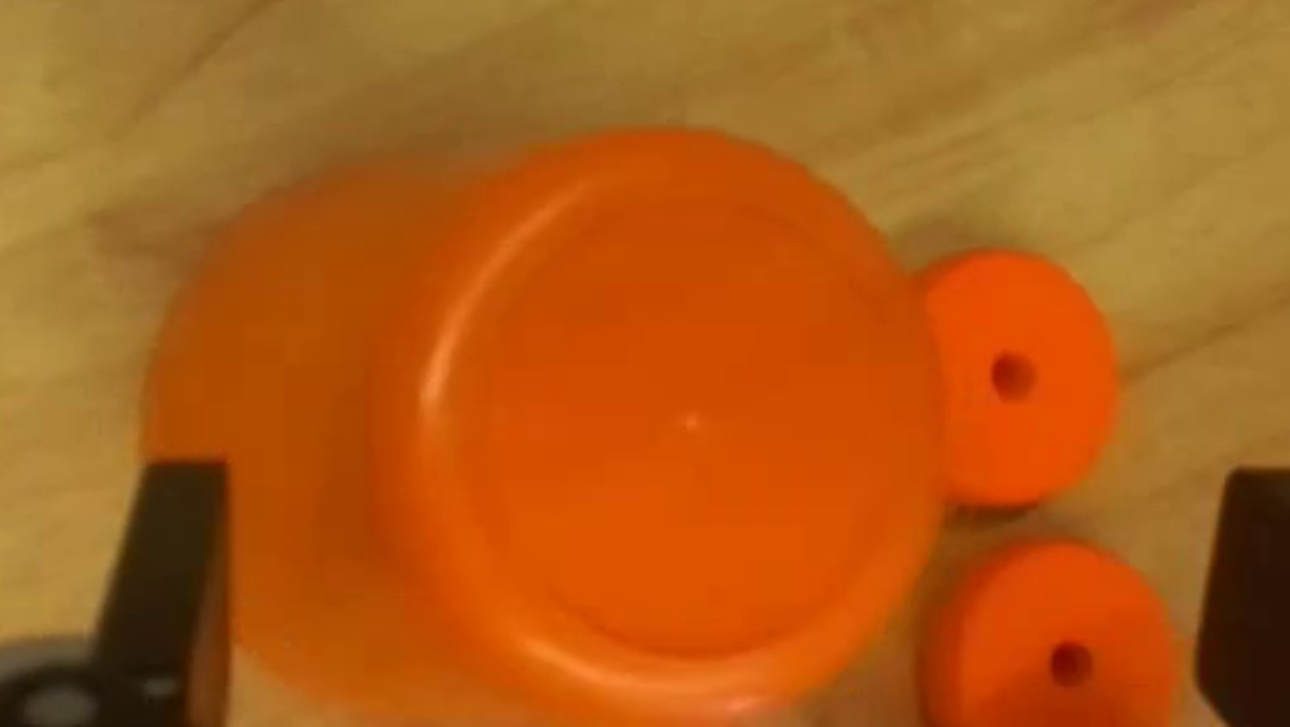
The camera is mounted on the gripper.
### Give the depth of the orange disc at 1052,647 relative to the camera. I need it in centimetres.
26.0 centimetres from the camera.

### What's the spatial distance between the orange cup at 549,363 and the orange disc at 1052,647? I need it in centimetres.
The distance is about 13.1 centimetres.

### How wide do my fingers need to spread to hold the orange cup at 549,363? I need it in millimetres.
Around 53 millimetres across.

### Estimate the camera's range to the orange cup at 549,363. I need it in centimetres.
The orange cup at 549,363 sits about 16.5 centimetres away.

